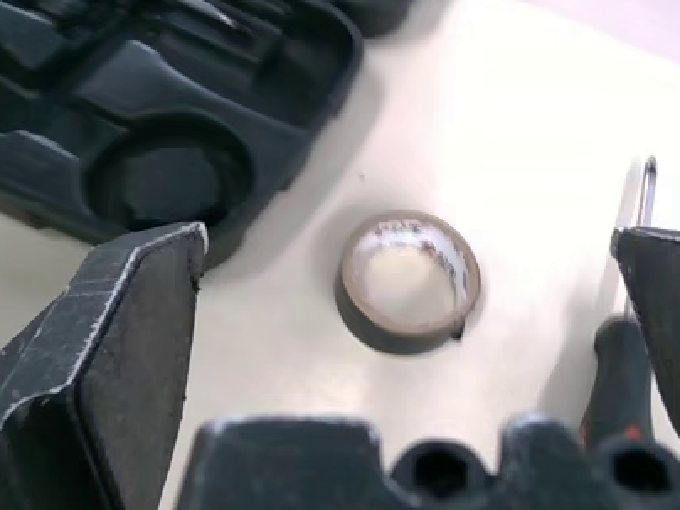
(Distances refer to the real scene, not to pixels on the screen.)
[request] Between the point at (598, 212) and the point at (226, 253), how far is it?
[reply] Around 136 millimeters.
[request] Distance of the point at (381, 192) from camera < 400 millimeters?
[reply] Yes.
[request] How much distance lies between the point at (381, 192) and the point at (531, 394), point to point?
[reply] Around 85 millimeters.
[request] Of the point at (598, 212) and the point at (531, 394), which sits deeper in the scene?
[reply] The point at (598, 212).
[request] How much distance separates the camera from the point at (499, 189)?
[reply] Around 242 millimeters.
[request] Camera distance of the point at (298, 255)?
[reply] Around 223 millimeters.
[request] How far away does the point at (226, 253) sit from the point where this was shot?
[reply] Around 225 millimeters.
